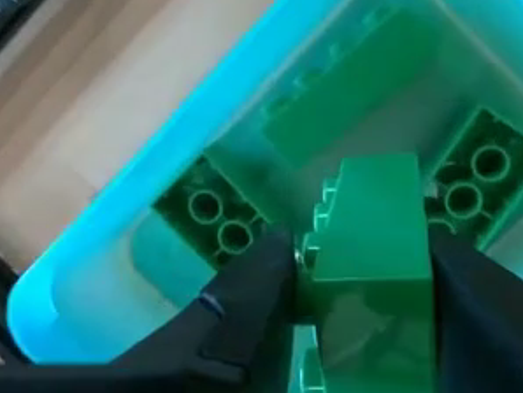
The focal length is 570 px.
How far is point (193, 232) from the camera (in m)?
0.225
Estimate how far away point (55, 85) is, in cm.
23.8
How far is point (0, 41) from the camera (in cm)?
23.1
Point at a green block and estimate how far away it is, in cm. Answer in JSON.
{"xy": [365, 230], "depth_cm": 10.0}
